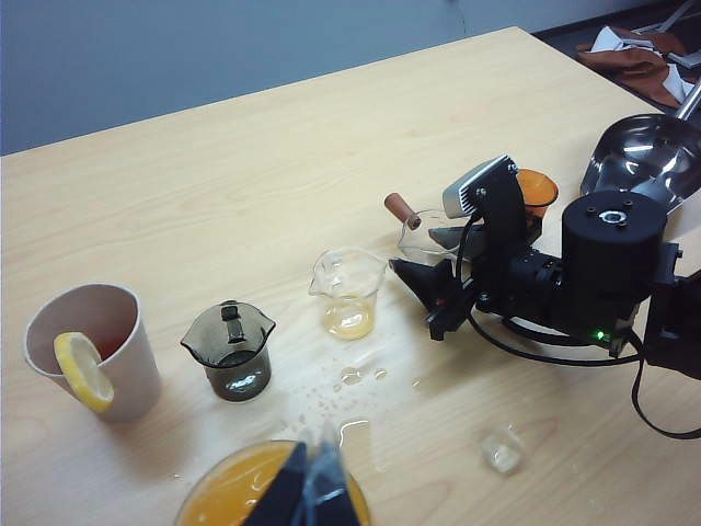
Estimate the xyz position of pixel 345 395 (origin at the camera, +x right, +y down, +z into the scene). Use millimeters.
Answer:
(-12, 107, 408)

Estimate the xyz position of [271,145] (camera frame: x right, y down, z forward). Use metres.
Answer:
(-0.114, -0.153, 0.638)

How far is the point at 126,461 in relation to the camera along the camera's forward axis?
1.212 feet

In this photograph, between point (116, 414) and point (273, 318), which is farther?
point (273, 318)

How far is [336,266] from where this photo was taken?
50.1 cm

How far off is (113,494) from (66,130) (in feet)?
5.41

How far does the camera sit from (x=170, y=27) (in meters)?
1.62

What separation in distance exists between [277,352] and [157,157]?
12.94 inches

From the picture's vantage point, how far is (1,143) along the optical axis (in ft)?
5.17

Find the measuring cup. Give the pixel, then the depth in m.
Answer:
(422, 232), 0.493 m

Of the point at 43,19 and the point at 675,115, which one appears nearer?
the point at 675,115

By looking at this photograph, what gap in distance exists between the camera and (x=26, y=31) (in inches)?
55.35

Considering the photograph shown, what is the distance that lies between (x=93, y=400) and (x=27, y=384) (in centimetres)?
16.6

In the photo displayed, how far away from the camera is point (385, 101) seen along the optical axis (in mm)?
715

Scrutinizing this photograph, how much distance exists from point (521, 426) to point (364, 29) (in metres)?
1.98

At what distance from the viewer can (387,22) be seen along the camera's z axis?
208.4 cm

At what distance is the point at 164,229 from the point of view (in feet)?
1.75

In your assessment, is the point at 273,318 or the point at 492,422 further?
the point at 273,318
